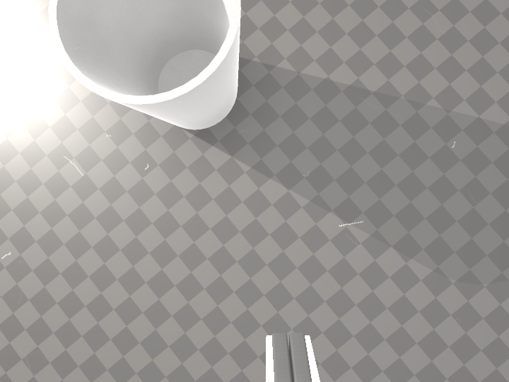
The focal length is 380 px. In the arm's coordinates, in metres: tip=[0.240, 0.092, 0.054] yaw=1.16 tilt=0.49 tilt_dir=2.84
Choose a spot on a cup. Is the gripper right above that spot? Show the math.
Cup: pixel (153, 54)
Going straight down, the gripper lands at: (283, 295)
Error right in the picture ~ -0.068 m
Error up in the picture ~ 0.132 m
Picture right, in the arm's axes = (cos(yaw), sin(yaw)) = (cos(1.16), sin(1.16)) = (0.399, 0.917)
Picture up, in the arm's axes = (-sin(yaw), cos(yaw)) = (-0.917, 0.399)
Move = error right * picture right + error up * picture up = -0.068 * (0.399, 0.917) + 0.132 * (-0.917, 0.399) = (-0.148, -0.010) m
Target = tip + move = (0.240, 0.092) + (-0.148, -0.010) = (0.092, 0.082) m
Distance to move = sqrt((-0.148)**2 + (-0.010)**2) = 0.148 m
Lined up (within 0.02 m)? 0.148 >= 0.02, so no
